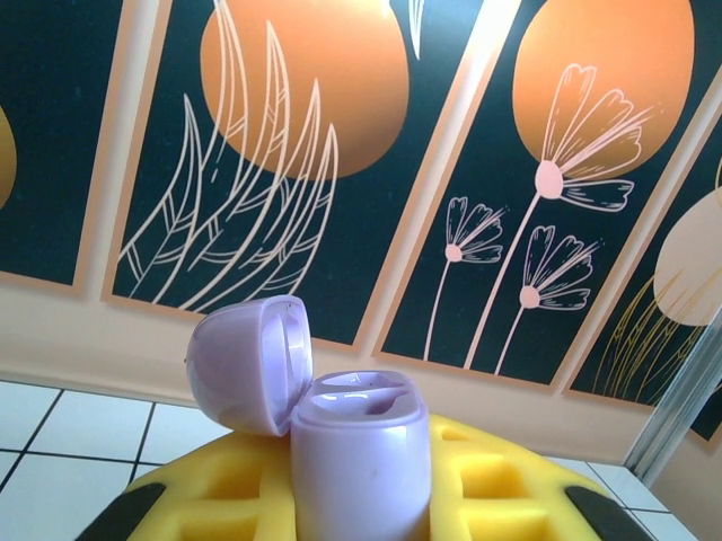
**Compute the norm of the vector from the spot at pixel 218,319 to the spot at pixel 617,98.
[a] 107.7 cm
[b] 25.4 cm
[c] 41.1 cm
[d] 66.5 cm**
d

**Compute the norm of the vector from the spot at pixel 549,133 to the spot at pixel 414,165.
[a] 18.6 cm
[b] 39.7 cm**
a

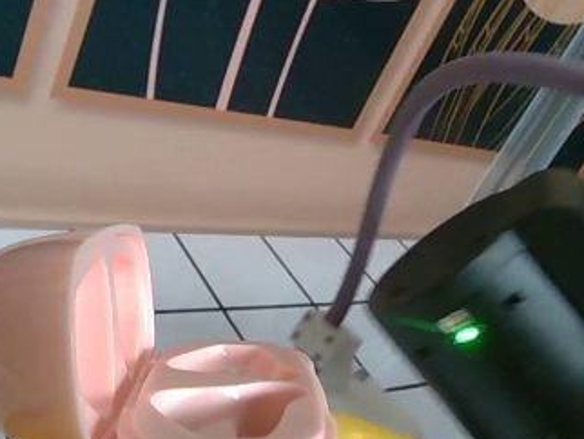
**Compute the norm of the vector from the spot at pixel 401,211 to the spot at pixel 370,149.
[a] 12.5 cm
[b] 8.1 cm**
a

**Compute the norm of the vector from the spot at pixel 517,28 to the spot at pixel 396,356.
[a] 55.3 cm
[b] 25.7 cm
[c] 17.5 cm
[d] 37.7 cm**
d

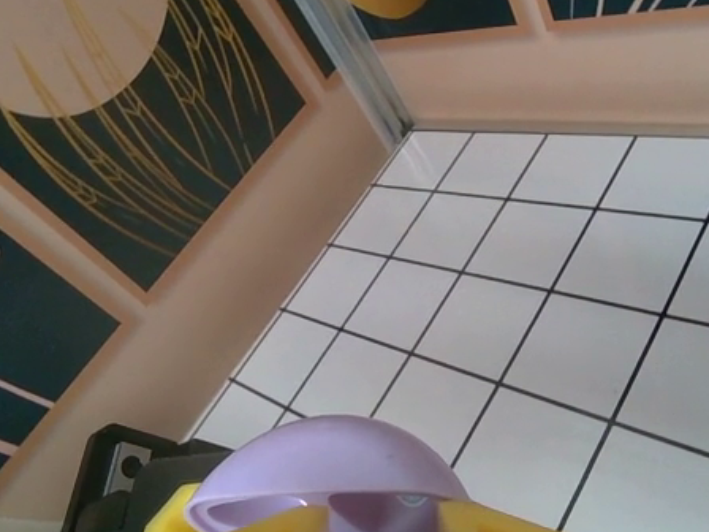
**Compute the norm of the vector from the spot at pixel 576,347 to the spot at pixel 394,209.
[a] 30.9 cm
[b] 61.8 cm**
a

**Compute the norm of the vector from the spot at pixel 553,83 to the spot at pixel 415,181.
[a] 19.0 cm
[b] 35.2 cm**
a

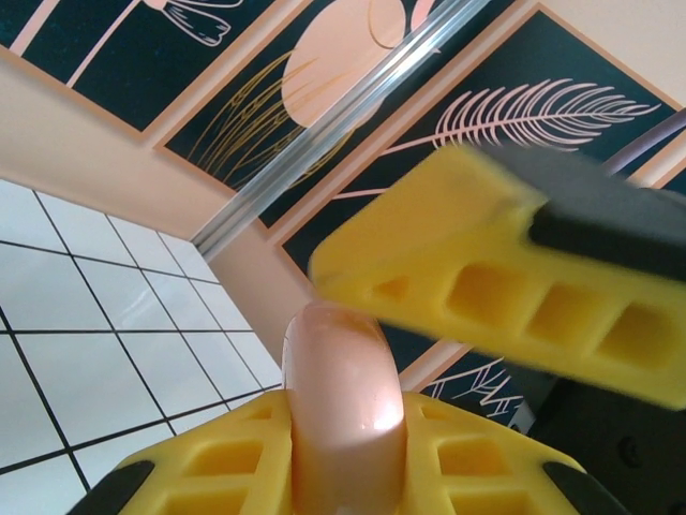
**Compute the norm of the vector from the spot at pixel 434,315 to the spot at pixel 668,43.
[a] 84.8 cm
[b] 174.0 cm**
a

**Compute the norm of the vector from the spot at pixel 282,451 to the spot at pixel 357,356.
[a] 1.0 cm
[b] 9.3 cm
[c] 2.0 cm
[d] 4.4 cm**
c

